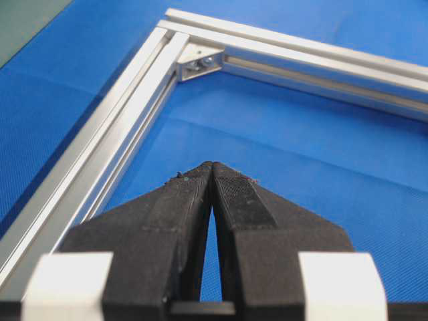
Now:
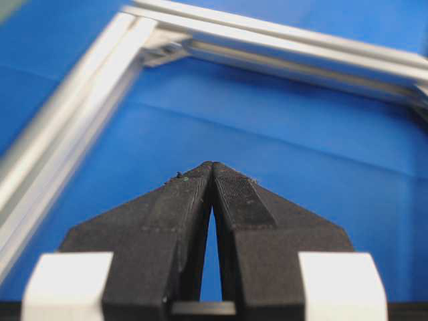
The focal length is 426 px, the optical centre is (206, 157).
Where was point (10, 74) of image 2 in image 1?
[47, 89]
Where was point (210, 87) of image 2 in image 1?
[243, 102]
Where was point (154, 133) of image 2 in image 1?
[189, 148]
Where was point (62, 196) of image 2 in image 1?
[102, 211]
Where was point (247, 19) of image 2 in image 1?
[280, 33]
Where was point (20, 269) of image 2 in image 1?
hidden
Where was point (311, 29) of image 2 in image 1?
[342, 43]
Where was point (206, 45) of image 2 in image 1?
[238, 59]
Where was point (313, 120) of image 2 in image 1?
[347, 136]
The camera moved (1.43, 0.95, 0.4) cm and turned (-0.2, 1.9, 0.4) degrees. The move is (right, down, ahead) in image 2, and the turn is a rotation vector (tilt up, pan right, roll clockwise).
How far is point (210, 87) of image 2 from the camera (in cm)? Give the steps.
In image 1: (243, 102)
Lens distortion: small
Corrected for the turn = (243, 102) rotated by (0.2, -1.9, -0.4) degrees = (228, 100)
Parallax in x = 228 - 210 = 18 px
Pixels from centre = 228 - 206 = 22 px
Depth = (focal length * move right - pixels from centre * move ahead) / parallax = (426 * 1.43 - 22 * 0.4) / 18 = (609.18 - 8.8) / 18 = 600.38 / 18 = 33.4 cm
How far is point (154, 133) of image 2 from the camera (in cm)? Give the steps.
In image 1: (189, 148)
Lens distortion: small
Corrected for the turn = (189, 148) rotated by (0.2, -1.9, -0.4) degrees = (175, 147)
Parallax in x = 175 - 154 = 21 px
Pixels from centre = 175 - 206 = -31 px
Depth = (focal length * move right - pixels from centre * move ahead) / parallax = (426 * 1.43 - (-31) * 0.4) / 21 = (609.18 - (-12.4)) / 21 = 621.58 / 21 = 29.6 cm
